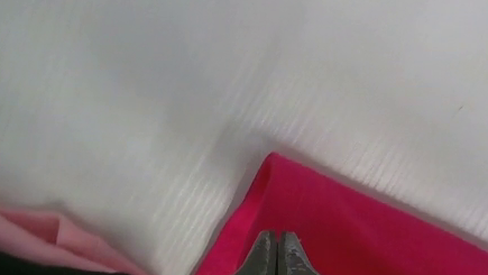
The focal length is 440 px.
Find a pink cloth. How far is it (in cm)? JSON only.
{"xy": [40, 237], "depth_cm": 18.4}
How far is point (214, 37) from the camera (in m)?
0.17
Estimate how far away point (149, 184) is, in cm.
19.0
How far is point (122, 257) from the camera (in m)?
0.20
